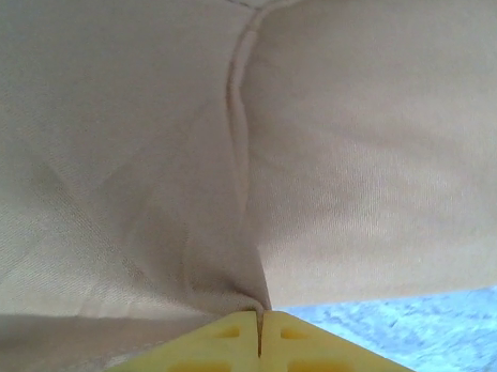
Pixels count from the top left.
(1) What about the tan cloth at <119, 136>, within 4 in of the jaw tips?
Solution: yes
